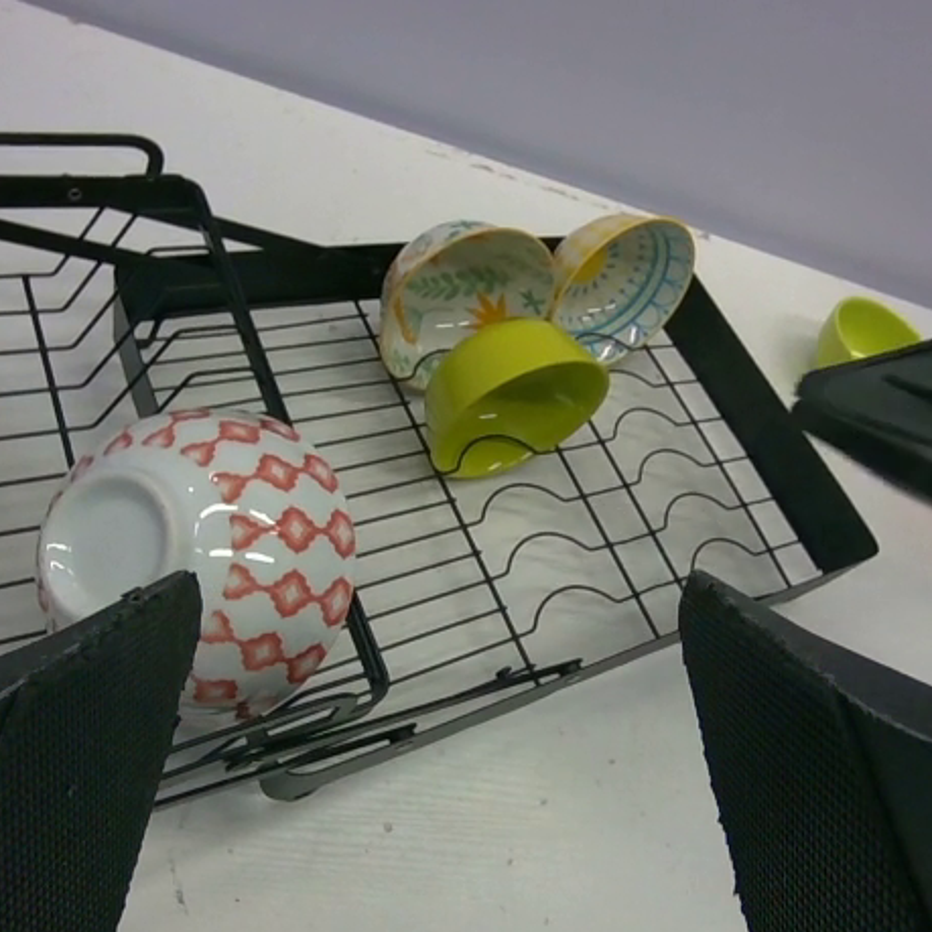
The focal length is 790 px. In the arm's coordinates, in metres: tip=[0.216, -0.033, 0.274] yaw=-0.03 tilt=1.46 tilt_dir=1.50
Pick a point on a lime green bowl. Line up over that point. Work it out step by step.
Lime green bowl: at (530, 366)
Spot straight below the gripper: (237, 864)
Gap right in the picture: about 0.095 m
Gap up in the picture: about 0.224 m
Picture right, in the arm's axes = (cos(yaw), sin(yaw)) = (cos(-0.03), sin(-0.03)) = (1.000, -0.030)
Picture up, in the arm's axes = (-sin(yaw), cos(yaw)) = (0.030, 1.000)
Move = gap right * picture right + gap up * picture up = 0.095 * (1.000, -0.030) + 0.224 * (0.030, 1.000) = (0.102, 0.221) m
New position = tip + move = (0.216, -0.033) + (0.102, 0.221) = (0.318, 0.188) m
Distance to move = sqrt(0.102^2 + 0.221^2) = 0.243 m
Lined up before the move (within 0.02 m)? 0.243 >= 0.02, so no
